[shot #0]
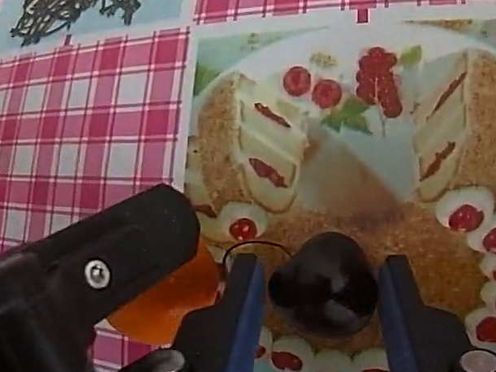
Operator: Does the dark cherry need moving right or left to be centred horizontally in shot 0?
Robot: Left
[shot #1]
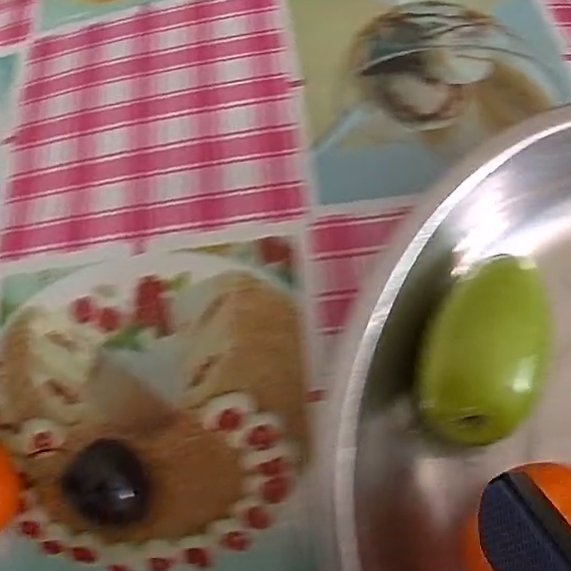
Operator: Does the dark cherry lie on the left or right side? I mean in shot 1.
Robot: Left
